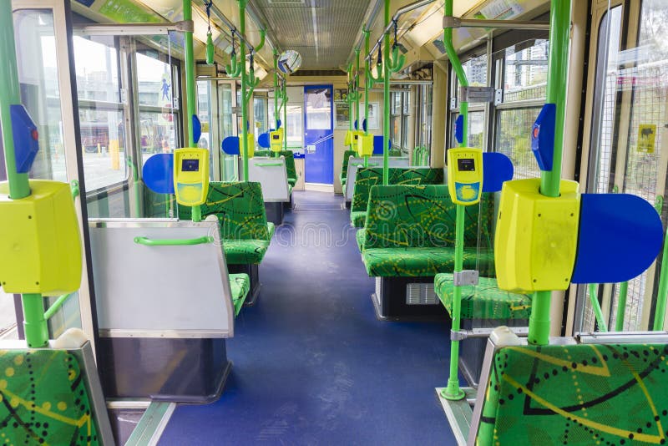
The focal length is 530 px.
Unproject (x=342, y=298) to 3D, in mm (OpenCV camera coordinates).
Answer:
(78, 673, 4719)

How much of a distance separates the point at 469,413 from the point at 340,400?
70cm

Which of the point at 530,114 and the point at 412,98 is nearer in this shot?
the point at 530,114

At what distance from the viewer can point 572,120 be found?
8.86ft

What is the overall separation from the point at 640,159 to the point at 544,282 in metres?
1.48

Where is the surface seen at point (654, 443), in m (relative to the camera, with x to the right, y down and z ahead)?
(0.72, 0.50, 1.20)

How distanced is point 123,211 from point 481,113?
318cm

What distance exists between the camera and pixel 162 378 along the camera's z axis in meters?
2.93

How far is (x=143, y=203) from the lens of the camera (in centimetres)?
360

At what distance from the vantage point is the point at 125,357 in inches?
115

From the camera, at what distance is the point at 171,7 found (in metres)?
4.41

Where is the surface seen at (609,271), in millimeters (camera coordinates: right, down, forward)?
(662, 117, 1271)

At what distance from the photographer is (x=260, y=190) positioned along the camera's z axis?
4.55 m

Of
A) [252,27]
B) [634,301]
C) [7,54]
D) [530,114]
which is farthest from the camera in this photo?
[252,27]

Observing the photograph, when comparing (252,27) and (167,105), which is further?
(252,27)

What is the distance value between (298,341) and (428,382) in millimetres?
1035

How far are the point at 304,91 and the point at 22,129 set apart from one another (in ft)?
37.8

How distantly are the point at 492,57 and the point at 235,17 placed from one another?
3.10m

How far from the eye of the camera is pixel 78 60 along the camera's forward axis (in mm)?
3199

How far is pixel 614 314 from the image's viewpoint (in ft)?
8.41

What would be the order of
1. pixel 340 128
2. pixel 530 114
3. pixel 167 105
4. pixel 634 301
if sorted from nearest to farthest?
pixel 634 301
pixel 530 114
pixel 167 105
pixel 340 128

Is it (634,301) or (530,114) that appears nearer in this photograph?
(634,301)

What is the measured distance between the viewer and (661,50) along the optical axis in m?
2.16
